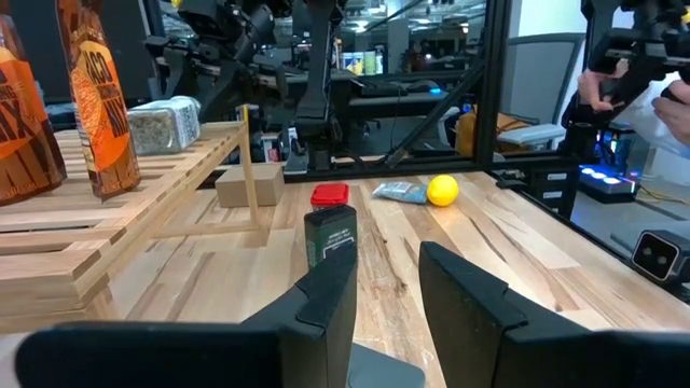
- What depth does the camera see point (396, 266) at in centimetres? Leave out the unit.
= 45.4
- What depth does the camera see point (207, 319) at in centimetres? Leave out the unit.
= 37.6
- What depth does the camera see point (278, 78) at in centimetres? Leave out the unit.
= 41.5
- What depth does the camera see point (31, 122) at in centimetres? Leave out the unit.
= 23.2
- What depth does the camera see point (123, 246) at in centimetres? Leave out the unit.
= 18.6
